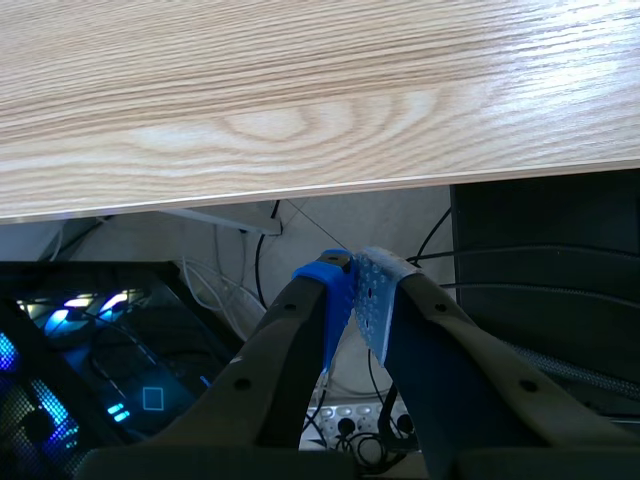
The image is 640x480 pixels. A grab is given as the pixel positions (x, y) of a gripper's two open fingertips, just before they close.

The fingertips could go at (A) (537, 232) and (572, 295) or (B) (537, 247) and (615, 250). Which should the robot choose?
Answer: B

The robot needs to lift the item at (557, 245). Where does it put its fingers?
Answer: [[565, 273], [570, 225]]

